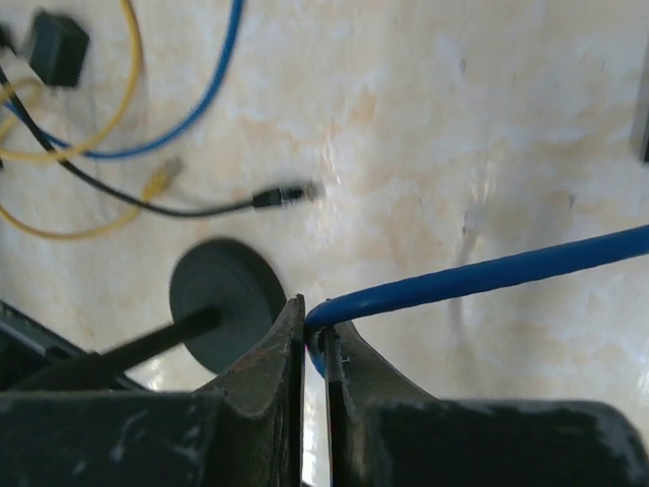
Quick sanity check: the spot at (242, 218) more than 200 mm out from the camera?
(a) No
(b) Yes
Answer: (b) Yes
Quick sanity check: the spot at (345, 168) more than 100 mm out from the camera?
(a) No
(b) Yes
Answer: (b) Yes
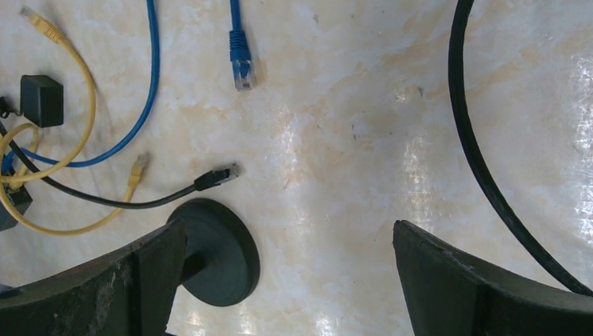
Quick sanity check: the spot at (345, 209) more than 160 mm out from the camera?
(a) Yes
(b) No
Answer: (a) Yes
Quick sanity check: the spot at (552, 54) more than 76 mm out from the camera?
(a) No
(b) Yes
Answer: (b) Yes
